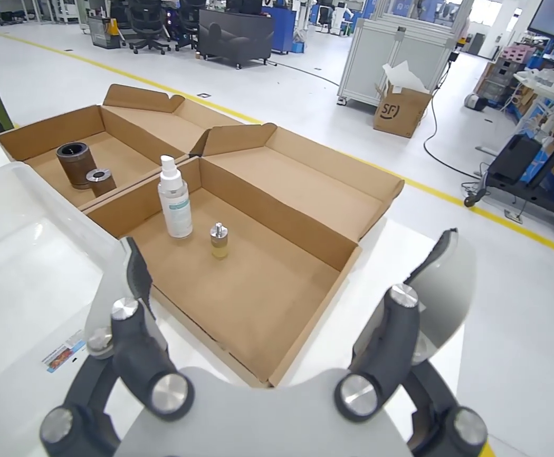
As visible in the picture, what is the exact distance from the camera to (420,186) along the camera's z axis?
173.8cm

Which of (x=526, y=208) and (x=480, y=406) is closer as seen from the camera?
(x=480, y=406)

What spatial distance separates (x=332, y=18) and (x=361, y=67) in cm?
480.7

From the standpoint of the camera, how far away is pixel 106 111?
0.545m

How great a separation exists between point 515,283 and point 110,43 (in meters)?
4.917

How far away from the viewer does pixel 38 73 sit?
229.7cm

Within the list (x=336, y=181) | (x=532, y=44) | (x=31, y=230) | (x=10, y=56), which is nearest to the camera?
(x=31, y=230)

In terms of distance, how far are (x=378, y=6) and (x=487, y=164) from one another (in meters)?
1.721

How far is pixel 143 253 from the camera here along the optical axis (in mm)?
379

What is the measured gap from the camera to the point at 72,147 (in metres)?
0.431

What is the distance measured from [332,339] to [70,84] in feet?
10.157

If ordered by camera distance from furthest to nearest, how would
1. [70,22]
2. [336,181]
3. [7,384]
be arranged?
[70,22] > [336,181] > [7,384]

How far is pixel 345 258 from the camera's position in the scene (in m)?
0.378

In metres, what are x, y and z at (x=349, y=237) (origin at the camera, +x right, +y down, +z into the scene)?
(0.100, 0.013, 0.359)

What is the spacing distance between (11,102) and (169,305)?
9.013 feet

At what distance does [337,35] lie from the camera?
5.944 meters

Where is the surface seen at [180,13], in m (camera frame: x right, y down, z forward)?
(-1.359, -3.007, 3.291)

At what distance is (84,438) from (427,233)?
1.606 metres

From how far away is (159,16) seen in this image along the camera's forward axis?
323.2 centimetres

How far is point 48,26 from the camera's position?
12.896 feet

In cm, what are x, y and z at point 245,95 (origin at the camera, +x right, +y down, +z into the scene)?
(-33.8, -135.8, 252.3)

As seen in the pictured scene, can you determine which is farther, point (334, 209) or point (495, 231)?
point (495, 231)

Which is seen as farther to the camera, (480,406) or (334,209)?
(480,406)
